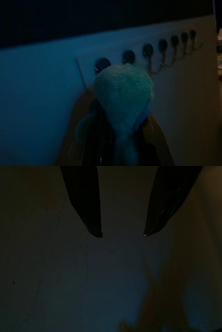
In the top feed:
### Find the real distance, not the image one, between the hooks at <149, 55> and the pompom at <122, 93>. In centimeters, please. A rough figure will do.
Approximately 14 cm.

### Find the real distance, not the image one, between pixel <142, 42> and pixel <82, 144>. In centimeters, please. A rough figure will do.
Approximately 15 cm.

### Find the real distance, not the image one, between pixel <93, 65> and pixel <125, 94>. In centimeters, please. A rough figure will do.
Approximately 8 cm.

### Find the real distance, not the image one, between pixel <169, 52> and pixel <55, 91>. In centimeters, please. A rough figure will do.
Approximately 18 cm.

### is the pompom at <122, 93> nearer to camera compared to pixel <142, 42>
yes

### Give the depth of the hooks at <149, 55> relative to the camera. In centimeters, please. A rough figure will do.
I'd estimate 19 cm.

